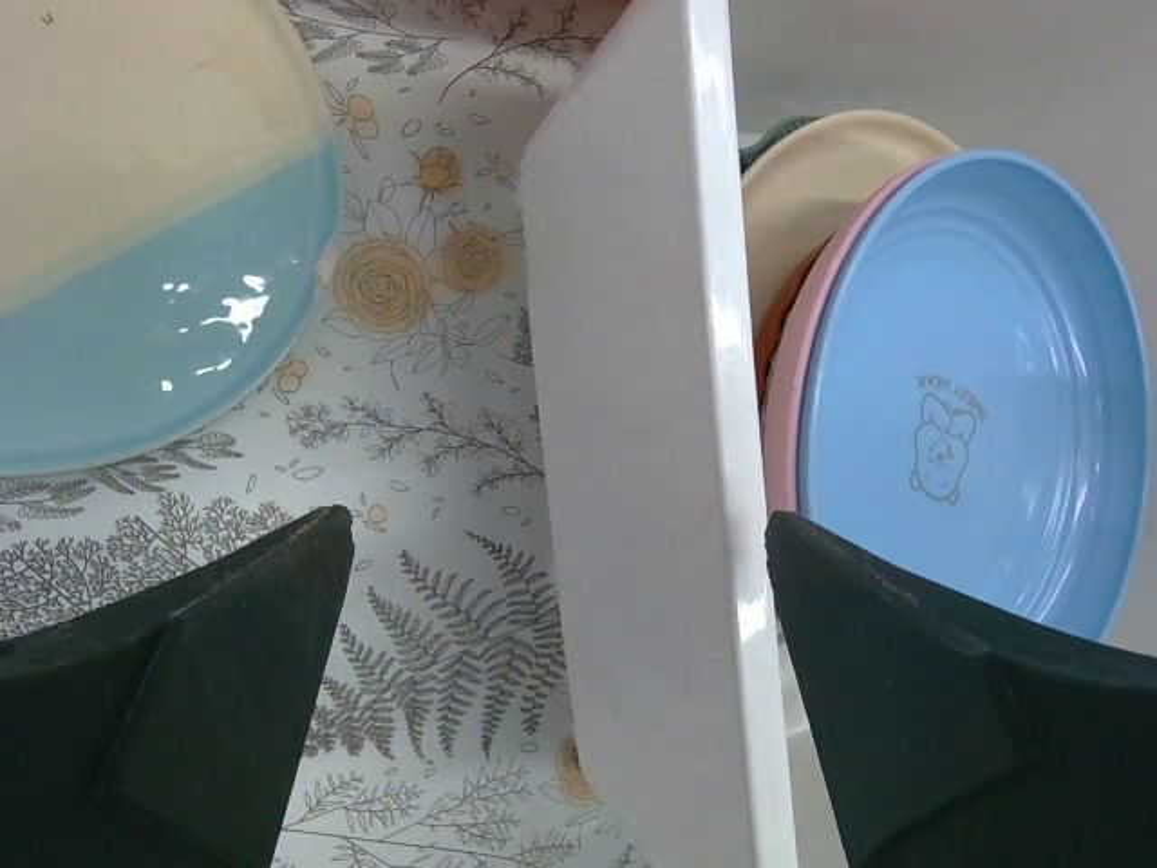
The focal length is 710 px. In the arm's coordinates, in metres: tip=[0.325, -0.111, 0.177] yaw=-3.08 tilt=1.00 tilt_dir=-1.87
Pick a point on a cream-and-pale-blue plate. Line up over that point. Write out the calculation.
Cream-and-pale-blue plate: pixel (145, 235)
Where the gripper would land: (375, 495)
Offset right in the picture ≈ -0.084 m
Offset up in the picture ≈ 0.094 m
Picture right, in the arm's axes = (cos(yaw), sin(yaw)) = (cos(-3.08), sin(-3.08)) = (-0.998, -0.062)
Picture up, in the arm's axes = (-sin(yaw), cos(yaw)) = (0.062, -0.998)
Move = offset right · picture right + offset up · picture up = -0.084 · (-0.998, -0.062) + 0.094 · (0.062, -0.998) = (0.090, -0.089) m
New position = tip + move = (0.325, -0.111) + (0.090, -0.089) = (0.415, -0.200) m
Length of the move = √(0.090² + (-0.089)²) = 0.127 m
Lined up to begin with (within 0.02 m)? 0.127 ≥ 0.02, so no
